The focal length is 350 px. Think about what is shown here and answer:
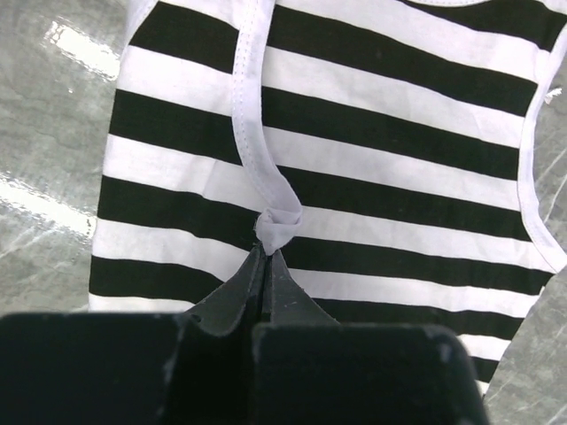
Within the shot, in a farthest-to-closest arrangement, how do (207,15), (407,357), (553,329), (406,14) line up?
(553,329) → (406,14) → (207,15) → (407,357)

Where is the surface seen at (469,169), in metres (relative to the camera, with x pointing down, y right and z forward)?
(-0.028, 0.116, 0.213)

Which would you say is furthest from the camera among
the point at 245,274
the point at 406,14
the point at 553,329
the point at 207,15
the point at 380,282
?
the point at 553,329

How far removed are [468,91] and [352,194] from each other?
90 millimetres

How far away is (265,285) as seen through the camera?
0.11 metres

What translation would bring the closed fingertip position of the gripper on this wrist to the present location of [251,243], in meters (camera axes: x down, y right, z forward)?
(-0.002, -0.011, 0.042)

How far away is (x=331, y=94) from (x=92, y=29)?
4.56 inches

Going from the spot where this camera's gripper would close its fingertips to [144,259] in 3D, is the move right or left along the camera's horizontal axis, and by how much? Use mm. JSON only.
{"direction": "left", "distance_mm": 66}

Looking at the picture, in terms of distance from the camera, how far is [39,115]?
156mm

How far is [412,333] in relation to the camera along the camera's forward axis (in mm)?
33

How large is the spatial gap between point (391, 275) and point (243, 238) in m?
0.10

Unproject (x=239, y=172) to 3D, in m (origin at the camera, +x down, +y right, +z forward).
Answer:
(-0.022, -0.022, 0.180)

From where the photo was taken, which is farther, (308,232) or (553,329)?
(553,329)

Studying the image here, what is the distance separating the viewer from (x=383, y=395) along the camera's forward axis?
0.096 ft

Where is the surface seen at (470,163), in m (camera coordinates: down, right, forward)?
(-0.032, 0.116, 0.212)

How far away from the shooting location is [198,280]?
7.47 inches

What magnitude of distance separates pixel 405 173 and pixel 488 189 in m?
0.06

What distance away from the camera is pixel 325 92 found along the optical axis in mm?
182

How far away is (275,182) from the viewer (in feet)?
0.60

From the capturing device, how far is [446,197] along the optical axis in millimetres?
215

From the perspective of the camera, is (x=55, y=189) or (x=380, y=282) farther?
(x=380, y=282)

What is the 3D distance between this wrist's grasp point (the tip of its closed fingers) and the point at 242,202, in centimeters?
4.5

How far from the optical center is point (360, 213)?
20.5 centimetres

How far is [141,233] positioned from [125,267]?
21 millimetres

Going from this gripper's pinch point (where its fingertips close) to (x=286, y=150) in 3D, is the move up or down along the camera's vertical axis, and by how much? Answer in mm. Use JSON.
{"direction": "up", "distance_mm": 52}

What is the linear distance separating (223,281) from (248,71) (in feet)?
0.36

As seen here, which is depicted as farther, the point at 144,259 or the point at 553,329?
the point at 553,329
